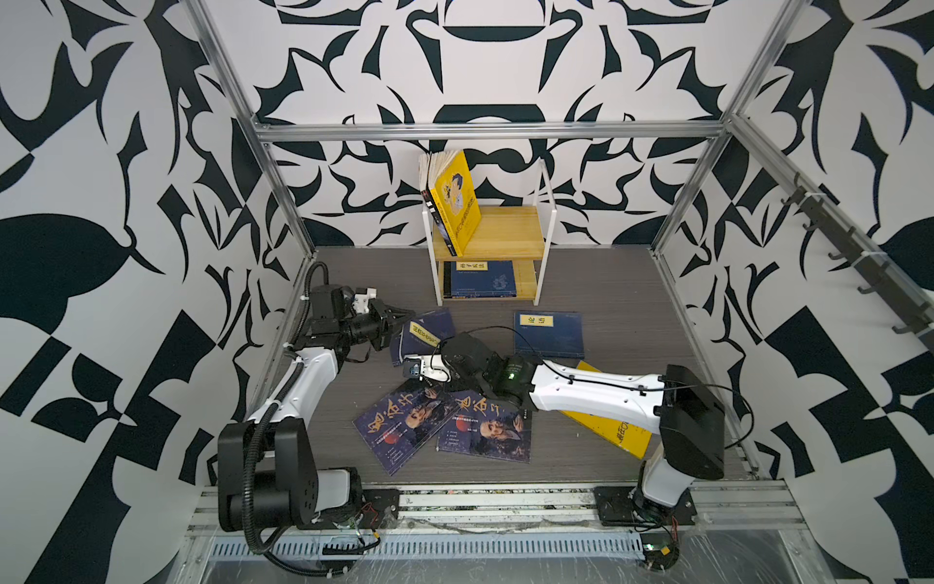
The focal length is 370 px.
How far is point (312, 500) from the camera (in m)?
0.464
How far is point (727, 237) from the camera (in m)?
0.976
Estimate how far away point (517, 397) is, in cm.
57.6
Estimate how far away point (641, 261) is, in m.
1.247
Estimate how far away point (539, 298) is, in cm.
106.0
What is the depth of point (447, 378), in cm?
67.2
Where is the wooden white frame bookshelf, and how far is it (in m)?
(506, 255), 0.942 m
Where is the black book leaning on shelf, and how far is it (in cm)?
(427, 194), 78.4 cm
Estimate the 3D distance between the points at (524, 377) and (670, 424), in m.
0.207
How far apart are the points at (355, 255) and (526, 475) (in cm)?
88.1
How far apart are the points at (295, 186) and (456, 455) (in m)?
0.881
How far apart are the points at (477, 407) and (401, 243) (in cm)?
63.6
